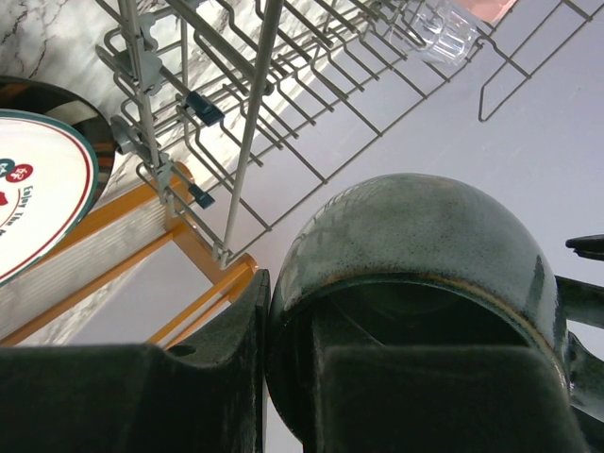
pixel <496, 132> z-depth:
22 in.
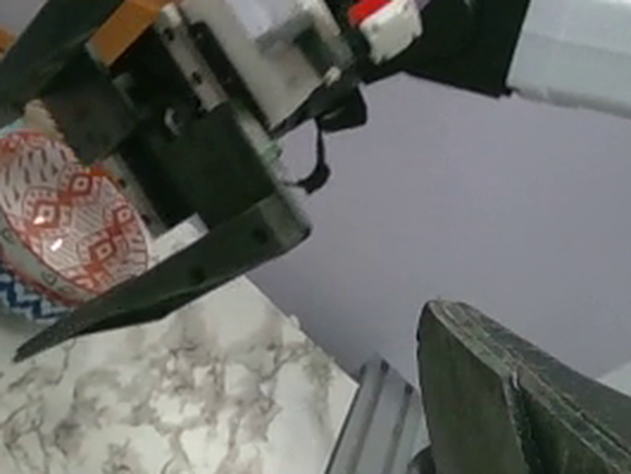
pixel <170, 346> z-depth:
25 in.
